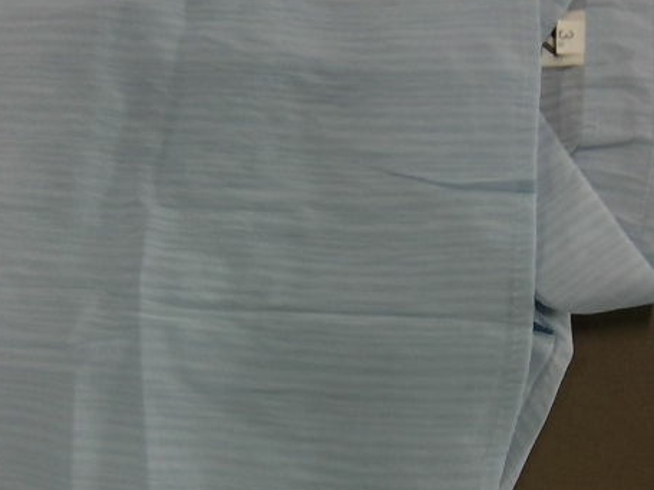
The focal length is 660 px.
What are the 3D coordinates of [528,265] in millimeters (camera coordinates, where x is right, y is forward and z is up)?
(79, 257, -8)

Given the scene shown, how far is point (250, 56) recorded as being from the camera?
0.966 feet

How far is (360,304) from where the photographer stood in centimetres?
26.4

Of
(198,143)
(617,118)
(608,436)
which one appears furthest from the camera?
(198,143)

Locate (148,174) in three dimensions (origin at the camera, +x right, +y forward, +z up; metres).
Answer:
(-0.075, 0.289, 0.030)

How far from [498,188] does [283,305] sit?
9.9 centimetres

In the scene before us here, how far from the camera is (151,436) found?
264 millimetres

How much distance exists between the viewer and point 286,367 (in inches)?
10.37

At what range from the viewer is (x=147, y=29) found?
0.303 metres

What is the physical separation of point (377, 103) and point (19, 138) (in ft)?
0.512

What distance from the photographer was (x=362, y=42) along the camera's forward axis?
0.289 metres

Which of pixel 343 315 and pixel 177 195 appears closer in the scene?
pixel 343 315

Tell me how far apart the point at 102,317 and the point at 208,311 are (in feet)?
0.143

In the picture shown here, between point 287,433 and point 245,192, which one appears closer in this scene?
point 287,433

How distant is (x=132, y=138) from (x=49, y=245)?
2.25 inches

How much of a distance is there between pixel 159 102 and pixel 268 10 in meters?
0.062

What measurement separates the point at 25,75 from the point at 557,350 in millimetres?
256

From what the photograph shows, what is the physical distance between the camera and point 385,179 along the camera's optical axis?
275 millimetres

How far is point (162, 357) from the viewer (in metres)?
0.270

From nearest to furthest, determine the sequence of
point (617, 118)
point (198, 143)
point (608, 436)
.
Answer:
point (608, 436) → point (617, 118) → point (198, 143)

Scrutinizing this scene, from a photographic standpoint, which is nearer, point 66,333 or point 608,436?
point 608,436

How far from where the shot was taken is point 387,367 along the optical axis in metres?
0.257

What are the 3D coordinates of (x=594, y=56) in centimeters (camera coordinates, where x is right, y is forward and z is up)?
(11.2, 27.4, 7.9)
